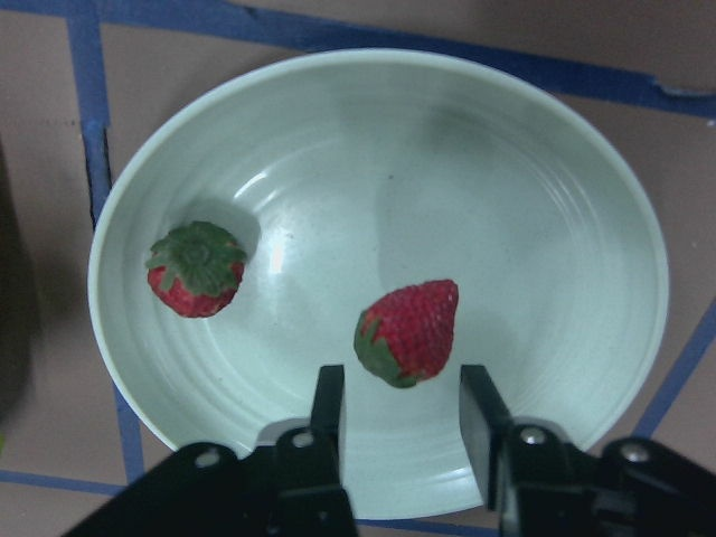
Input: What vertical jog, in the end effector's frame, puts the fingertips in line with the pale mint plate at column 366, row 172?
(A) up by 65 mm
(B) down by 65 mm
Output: (A)
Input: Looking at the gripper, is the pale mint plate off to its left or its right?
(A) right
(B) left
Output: (B)
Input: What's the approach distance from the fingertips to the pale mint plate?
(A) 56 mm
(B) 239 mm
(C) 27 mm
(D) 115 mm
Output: (C)
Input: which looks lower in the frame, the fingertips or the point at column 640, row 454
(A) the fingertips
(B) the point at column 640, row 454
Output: (B)
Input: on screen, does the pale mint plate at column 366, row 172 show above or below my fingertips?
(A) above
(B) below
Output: (A)
